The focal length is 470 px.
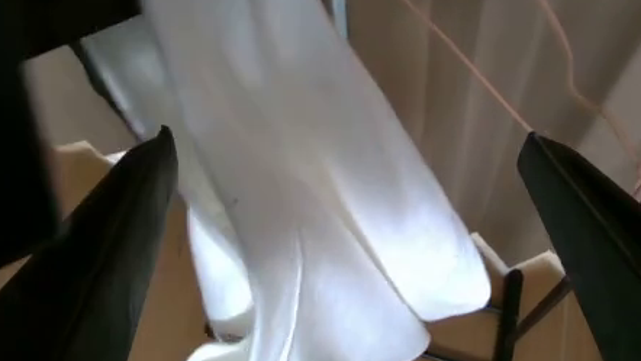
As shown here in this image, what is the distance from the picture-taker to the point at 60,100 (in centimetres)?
133.9

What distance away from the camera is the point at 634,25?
55.4 centimetres

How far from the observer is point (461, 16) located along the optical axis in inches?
24.67

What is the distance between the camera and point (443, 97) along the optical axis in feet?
2.594

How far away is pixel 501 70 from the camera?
28.28 inches

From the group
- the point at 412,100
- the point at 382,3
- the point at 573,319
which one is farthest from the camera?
the point at 573,319

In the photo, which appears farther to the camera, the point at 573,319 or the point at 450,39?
the point at 573,319

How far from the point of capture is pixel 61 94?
1.302 metres

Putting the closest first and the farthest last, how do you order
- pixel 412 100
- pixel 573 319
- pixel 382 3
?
1. pixel 382 3
2. pixel 412 100
3. pixel 573 319

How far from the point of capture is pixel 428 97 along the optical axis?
828 millimetres

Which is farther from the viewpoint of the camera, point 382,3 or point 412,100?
point 412,100

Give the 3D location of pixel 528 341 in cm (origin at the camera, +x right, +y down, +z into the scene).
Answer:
(53.6, 41.5, 122.4)

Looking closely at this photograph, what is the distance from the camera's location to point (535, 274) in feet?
4.276

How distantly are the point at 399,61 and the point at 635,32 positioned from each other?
1.069ft

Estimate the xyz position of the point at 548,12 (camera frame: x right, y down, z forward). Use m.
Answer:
(0.305, -0.224, 0.626)

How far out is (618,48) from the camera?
59.1 cm

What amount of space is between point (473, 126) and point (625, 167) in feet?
1.022

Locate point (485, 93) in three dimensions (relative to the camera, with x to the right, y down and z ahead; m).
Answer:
(0.263, -0.139, 0.755)

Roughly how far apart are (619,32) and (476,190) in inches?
20.44

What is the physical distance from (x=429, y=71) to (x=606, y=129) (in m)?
0.287

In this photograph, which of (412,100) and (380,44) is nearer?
(380,44)

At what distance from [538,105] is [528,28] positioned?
0.525 ft

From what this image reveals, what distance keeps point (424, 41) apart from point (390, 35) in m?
0.060
